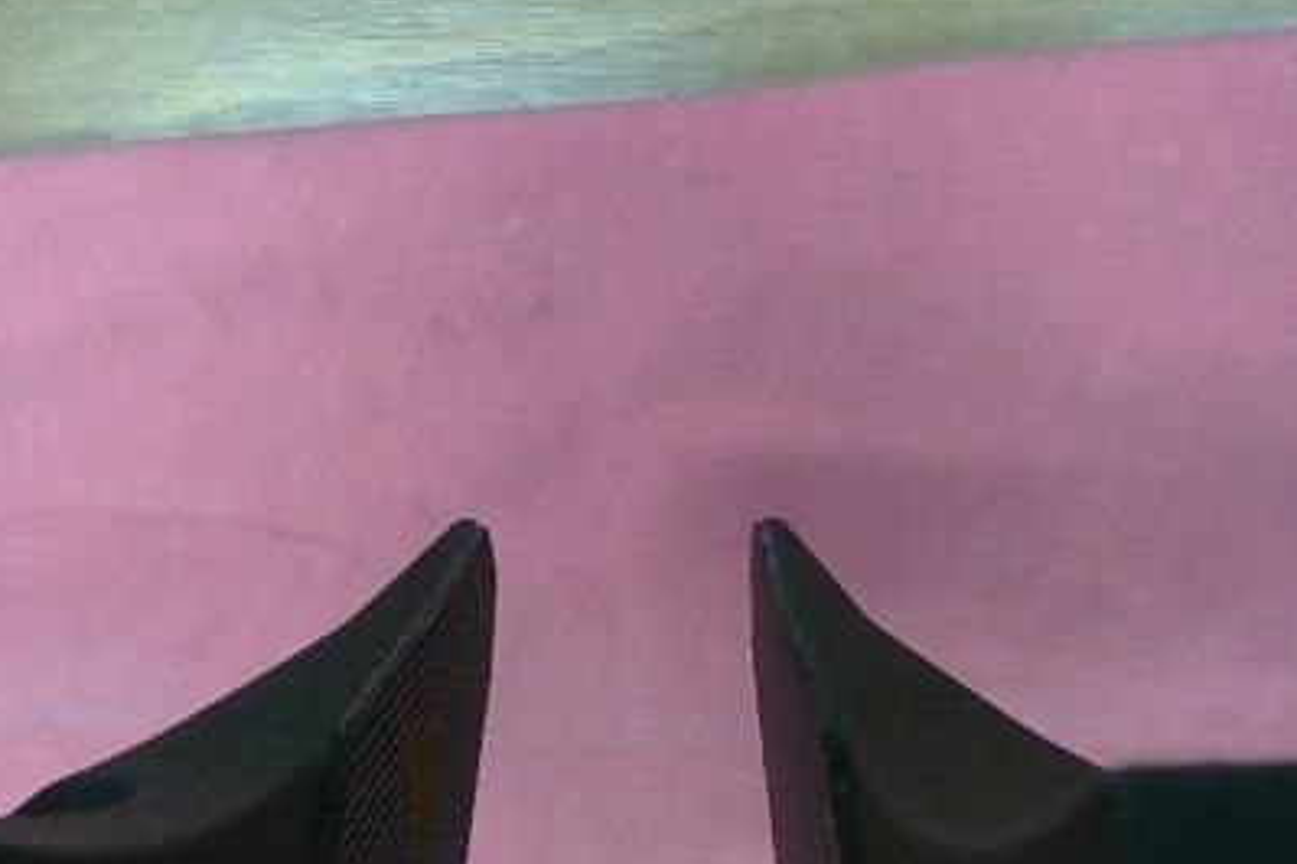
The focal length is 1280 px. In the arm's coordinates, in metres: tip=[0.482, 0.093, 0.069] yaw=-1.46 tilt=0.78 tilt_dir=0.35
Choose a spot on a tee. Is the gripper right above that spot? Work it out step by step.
Tee: pixel (597, 343)
Spot straight below the gripper: (702, 471)
Error right in the image ≈ -0.016 m
Error up in the image ≈ 0.020 m
Image right, in the arm's axes = (cos(yaw), sin(yaw)) = (cos(-1.46), sin(-1.46)) = (0.111, -0.994)
Image up, in the arm's axes = (-sin(yaw), cos(yaw)) = (0.994, 0.111)
Move = error right × image right + error up × image up = -0.016 × (0.111, -0.994) + 0.020 × (0.994, 0.111) = (0.018, 0.018) m
New position = tip + move = (0.482, 0.093) + (0.018, 0.018) = (0.500, 0.111) m
Length of the move = √(0.018² + 0.018²) = 0.025 m
Lined up (within 0.02 m)? 0.025 ≥ 0.02, so no
